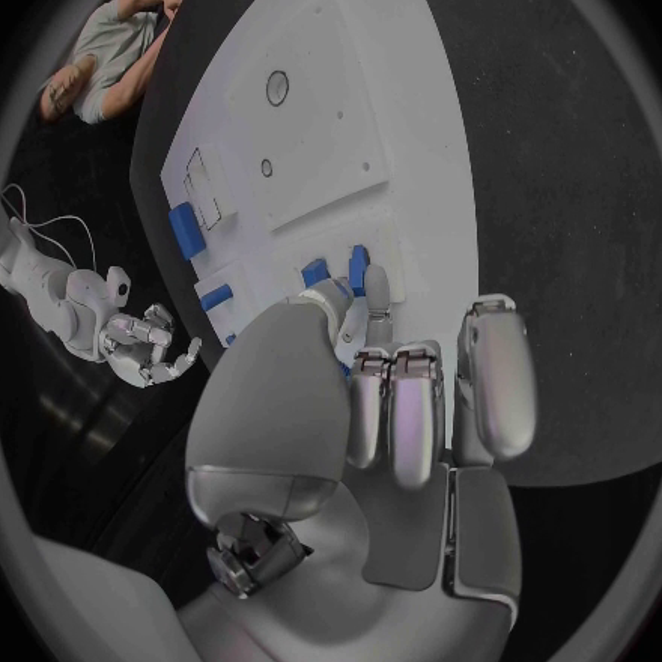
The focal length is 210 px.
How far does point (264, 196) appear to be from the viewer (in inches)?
6.04

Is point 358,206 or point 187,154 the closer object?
point 358,206

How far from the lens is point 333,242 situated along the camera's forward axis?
14.5cm

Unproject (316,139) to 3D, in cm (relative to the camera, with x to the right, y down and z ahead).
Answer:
(-1.0, -9.8, 11.0)

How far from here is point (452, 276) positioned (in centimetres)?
11.9

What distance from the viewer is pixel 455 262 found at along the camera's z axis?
0.113m

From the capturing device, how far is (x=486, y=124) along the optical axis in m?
0.070

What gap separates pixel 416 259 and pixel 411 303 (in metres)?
0.028

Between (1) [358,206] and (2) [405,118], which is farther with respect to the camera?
(1) [358,206]

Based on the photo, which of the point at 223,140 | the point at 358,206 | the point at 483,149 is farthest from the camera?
the point at 223,140

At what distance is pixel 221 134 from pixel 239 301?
157mm

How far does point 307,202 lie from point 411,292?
0.300 ft

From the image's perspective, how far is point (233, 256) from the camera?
0.230 meters

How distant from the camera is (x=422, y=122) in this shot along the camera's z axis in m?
0.084

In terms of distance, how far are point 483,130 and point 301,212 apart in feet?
0.424

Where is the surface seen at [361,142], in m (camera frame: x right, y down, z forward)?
(0.017, -0.088, 0.100)

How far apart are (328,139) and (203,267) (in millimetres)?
266

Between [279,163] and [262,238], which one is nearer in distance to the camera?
[279,163]

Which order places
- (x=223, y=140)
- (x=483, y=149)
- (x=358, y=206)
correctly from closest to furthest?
(x=483, y=149), (x=358, y=206), (x=223, y=140)

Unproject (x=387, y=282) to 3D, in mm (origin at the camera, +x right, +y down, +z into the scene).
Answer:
(38, -26, 134)

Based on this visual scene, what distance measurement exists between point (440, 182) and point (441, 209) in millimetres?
13

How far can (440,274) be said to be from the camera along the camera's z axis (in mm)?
123

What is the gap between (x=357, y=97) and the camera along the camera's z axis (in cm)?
8.7
